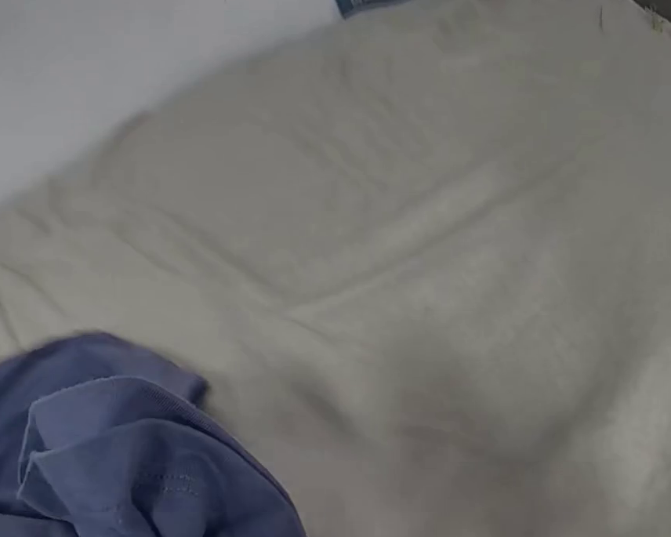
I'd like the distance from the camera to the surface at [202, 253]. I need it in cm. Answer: 40.2 cm
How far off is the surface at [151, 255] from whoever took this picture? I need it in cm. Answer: 42.7 cm
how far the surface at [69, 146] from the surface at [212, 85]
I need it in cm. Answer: 41.7 cm
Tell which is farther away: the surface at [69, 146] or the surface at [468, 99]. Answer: The surface at [69, 146]
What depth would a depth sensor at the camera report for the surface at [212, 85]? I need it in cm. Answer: 83.5 cm
